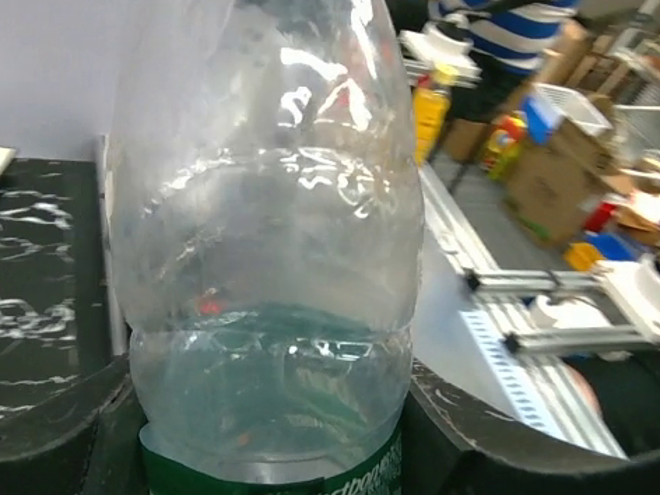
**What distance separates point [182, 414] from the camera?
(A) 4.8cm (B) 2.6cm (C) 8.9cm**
(C) 8.9cm

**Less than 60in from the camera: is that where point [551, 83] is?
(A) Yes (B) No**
(B) No

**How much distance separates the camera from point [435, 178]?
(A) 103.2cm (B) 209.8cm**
(A) 103.2cm

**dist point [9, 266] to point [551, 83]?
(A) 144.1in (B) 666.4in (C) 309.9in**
(A) 144.1in

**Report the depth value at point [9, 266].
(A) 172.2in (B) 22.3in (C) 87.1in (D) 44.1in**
(B) 22.3in

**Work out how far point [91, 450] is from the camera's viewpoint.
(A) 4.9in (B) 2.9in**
(B) 2.9in

